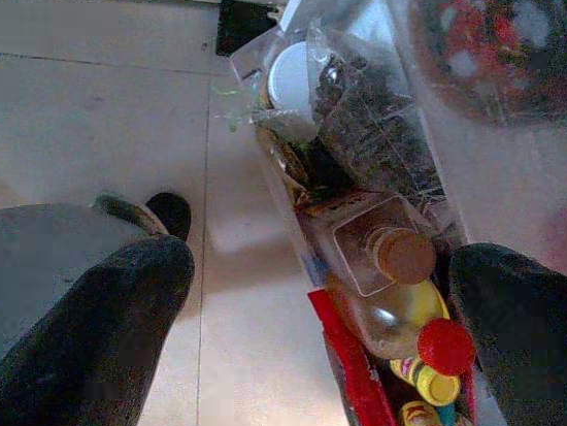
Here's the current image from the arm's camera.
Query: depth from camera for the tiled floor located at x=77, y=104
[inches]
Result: 21.8
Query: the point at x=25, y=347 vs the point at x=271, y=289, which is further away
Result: point at x=271, y=289
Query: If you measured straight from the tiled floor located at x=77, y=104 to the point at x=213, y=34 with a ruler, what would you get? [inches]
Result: 8.1
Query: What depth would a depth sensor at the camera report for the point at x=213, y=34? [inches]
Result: 22.4
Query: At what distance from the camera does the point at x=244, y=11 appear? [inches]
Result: 21.7
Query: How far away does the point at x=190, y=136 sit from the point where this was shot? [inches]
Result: 22.9
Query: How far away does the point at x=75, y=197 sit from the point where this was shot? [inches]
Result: 22.3
